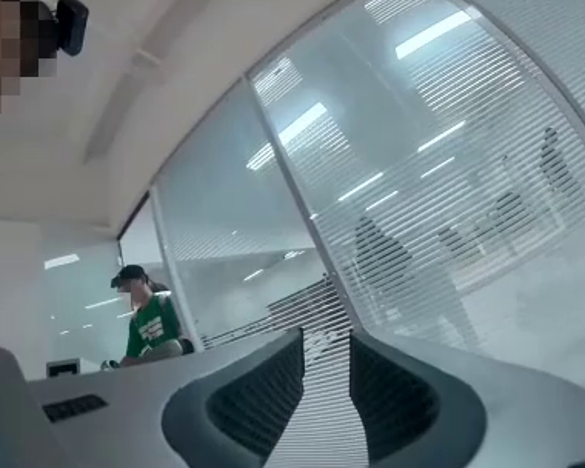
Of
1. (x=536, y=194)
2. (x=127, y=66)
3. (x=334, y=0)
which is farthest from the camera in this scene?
(x=127, y=66)

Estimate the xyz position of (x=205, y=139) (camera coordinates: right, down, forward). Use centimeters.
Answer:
(-47.5, -49.5, 116.3)

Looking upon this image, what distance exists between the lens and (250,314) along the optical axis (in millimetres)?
1002

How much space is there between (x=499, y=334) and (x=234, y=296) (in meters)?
1.019

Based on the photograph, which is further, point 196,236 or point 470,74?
point 196,236

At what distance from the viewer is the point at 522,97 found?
438mm

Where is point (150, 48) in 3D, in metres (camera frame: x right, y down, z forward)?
(-1.133, -1.356, 1.335)

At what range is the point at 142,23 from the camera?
44.59 inches

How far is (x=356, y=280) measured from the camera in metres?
0.757

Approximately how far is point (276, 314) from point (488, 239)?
80.0cm

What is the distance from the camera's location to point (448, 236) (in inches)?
23.64

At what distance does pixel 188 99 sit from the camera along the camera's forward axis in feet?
4.102

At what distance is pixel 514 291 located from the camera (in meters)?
0.497

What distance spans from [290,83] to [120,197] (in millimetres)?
1703

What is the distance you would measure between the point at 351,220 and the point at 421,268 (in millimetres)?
273

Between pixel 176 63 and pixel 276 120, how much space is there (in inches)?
46.40

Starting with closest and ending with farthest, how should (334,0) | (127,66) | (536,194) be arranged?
(536,194) < (334,0) < (127,66)

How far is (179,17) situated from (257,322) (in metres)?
2.091

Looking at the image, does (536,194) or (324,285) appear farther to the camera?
(324,285)

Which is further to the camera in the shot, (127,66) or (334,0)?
(127,66)

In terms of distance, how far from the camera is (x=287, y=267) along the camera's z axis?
89.1cm

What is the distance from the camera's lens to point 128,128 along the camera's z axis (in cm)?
174.7

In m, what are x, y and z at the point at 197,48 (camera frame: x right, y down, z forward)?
(-0.674, -1.210, 1.246)
